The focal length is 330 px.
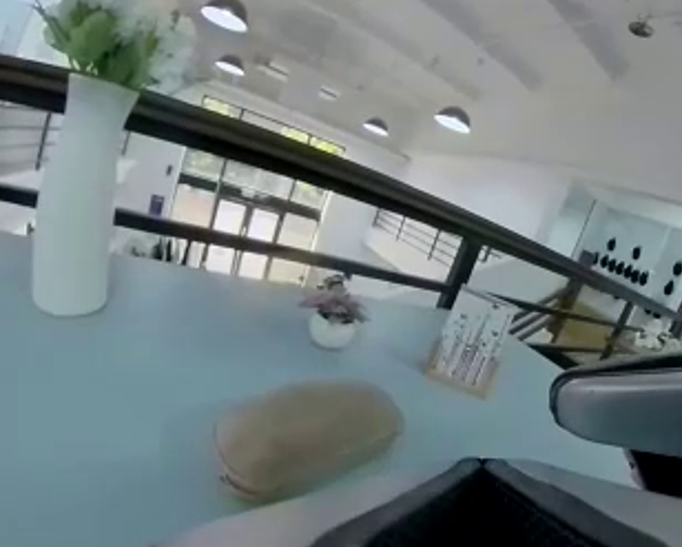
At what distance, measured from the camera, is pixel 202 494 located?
0.21 meters

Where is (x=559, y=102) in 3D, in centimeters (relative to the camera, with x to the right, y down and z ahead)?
(287.0, -256.6, 379.1)

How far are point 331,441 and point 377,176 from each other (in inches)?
25.08

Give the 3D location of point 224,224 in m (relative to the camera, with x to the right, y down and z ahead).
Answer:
(-2.129, -0.877, 6.442)

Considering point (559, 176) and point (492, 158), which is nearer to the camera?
point (559, 176)

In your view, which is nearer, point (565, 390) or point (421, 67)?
point (565, 390)

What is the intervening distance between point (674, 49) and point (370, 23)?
4.00 metres

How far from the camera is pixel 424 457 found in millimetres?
293

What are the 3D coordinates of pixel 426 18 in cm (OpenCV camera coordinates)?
(84.9, -342.5, 386.0)

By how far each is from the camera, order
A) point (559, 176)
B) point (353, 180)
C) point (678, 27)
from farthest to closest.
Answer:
point (559, 176)
point (678, 27)
point (353, 180)

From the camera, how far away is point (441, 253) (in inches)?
203.83

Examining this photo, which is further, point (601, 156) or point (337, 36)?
point (337, 36)

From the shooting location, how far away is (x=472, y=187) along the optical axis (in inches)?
205.68

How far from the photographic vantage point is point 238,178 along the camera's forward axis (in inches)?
256.73

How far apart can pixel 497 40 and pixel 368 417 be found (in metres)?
4.99

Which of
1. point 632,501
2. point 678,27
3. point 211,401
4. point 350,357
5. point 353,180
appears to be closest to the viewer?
point 632,501

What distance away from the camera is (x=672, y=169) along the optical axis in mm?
2334

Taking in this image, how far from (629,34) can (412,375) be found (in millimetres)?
4114

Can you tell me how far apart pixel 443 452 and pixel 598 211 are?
5376 mm

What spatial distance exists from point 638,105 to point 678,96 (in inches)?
20.05

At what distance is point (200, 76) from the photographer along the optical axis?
5.72 meters

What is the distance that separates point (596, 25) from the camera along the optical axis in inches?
93.25

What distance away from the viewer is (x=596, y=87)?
128.20 inches
